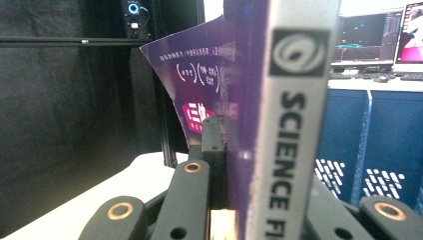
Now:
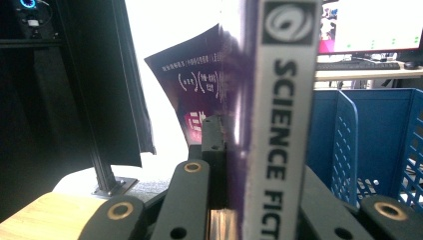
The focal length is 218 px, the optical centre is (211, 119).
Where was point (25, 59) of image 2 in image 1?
[124, 55]
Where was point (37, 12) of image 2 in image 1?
[138, 17]
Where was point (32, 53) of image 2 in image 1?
[129, 50]
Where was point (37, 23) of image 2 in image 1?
[137, 25]
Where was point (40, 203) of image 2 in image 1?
[138, 167]
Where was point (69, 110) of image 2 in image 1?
[150, 99]
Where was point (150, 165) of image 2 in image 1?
hidden
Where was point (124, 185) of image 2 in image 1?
hidden
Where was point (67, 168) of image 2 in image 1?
[142, 149]
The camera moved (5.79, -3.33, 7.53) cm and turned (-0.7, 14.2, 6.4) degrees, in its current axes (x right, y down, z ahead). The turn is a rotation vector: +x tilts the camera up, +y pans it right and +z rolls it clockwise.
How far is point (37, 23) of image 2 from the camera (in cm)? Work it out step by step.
Match in image 1: (137, 25)
Lens distortion: small
Without the rotation = (137, 25) rotated by (0.7, -14.2, -6.4) degrees = (57, 22)
Shift in x = 57 - 37 = 20 px
Pixels from centre = 57 - 211 = -154 px
Depth = (focal length · move right - pixels from centre · move ahead) / shift = (218 · 5.79 - (-154) · 7.53) / 20 = (1262.22 - (-1159.62)) / 20 = 2421.84 / 20 = 121.1 cm
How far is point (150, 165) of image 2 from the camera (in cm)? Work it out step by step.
Match in image 1: hidden, so can't triangulate
Estimated depth ≈ 189.0 cm
